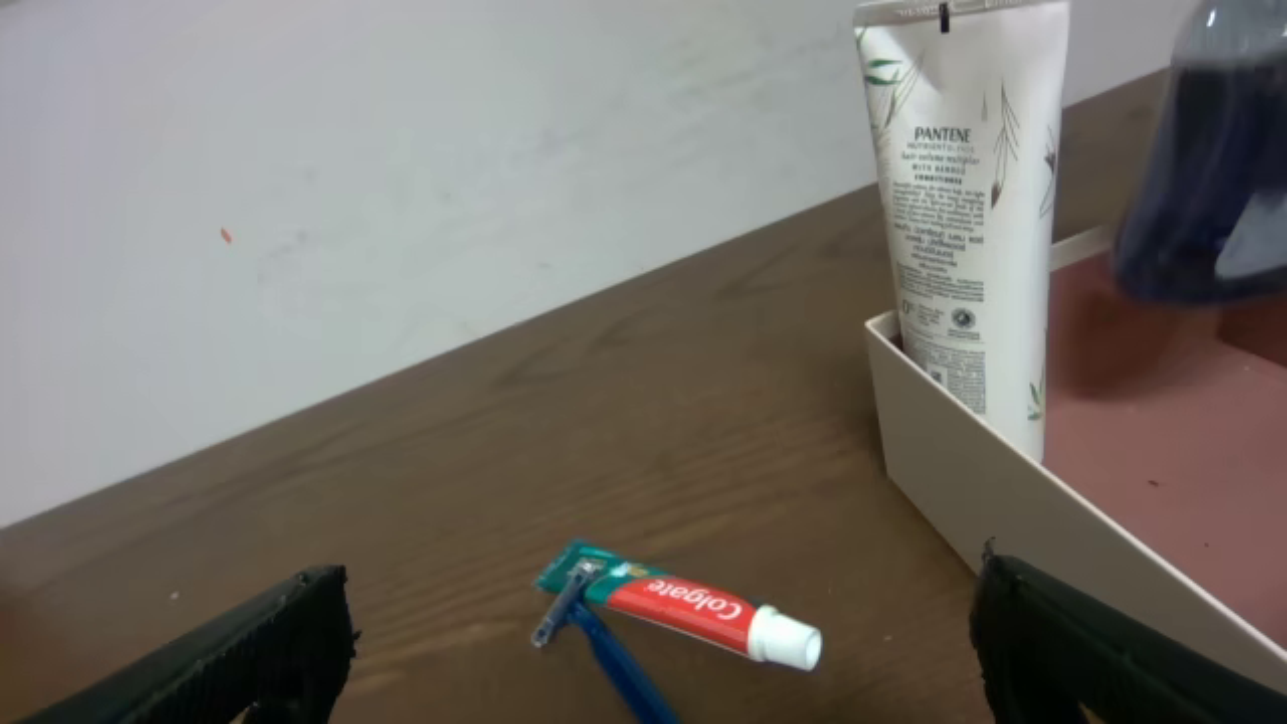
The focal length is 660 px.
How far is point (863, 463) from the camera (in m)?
0.340
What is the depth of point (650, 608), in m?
0.285
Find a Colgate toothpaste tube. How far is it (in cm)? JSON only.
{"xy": [632, 590], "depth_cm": 29.4}
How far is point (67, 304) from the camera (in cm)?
53.1
